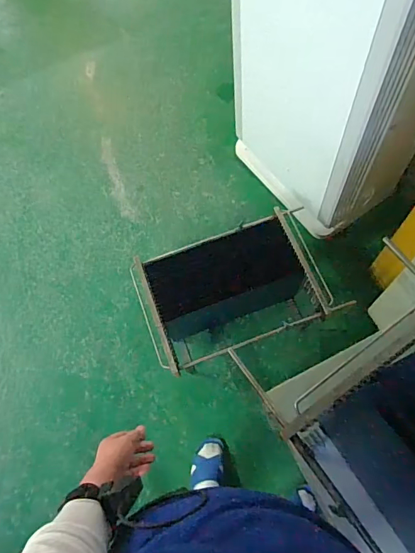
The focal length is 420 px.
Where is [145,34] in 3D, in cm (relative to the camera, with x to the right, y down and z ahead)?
(-33.9, -132.2, 230.3)

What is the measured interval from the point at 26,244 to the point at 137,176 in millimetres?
567

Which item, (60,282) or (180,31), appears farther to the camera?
(180,31)

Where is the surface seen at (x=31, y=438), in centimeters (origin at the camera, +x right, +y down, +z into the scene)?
(-61.9, 57.2, 148.3)

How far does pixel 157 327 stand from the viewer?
4.391ft

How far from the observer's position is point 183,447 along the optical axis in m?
1.44

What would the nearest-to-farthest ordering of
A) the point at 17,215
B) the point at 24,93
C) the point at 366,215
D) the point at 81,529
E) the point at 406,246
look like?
the point at 81,529 < the point at 406,246 < the point at 366,215 < the point at 17,215 < the point at 24,93

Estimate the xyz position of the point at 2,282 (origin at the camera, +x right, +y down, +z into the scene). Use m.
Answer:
(-0.851, 0.025, 1.750)

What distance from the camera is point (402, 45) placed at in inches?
35.59

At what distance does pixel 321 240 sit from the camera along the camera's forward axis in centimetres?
176.4

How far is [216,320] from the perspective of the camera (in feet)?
5.16

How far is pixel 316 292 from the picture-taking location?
54.72 inches

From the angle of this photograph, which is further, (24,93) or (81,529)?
(24,93)

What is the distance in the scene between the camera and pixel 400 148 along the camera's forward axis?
1.47 metres

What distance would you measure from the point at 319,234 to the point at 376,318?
1.724 feet

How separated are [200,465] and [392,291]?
83.2 centimetres

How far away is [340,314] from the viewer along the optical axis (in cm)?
161.8

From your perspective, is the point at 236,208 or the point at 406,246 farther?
the point at 236,208

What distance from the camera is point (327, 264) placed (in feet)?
6.01

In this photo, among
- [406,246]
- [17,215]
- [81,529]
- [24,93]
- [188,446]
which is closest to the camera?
[81,529]

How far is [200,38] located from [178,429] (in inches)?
77.12

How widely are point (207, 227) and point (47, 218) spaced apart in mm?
715

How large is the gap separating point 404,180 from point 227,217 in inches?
26.80
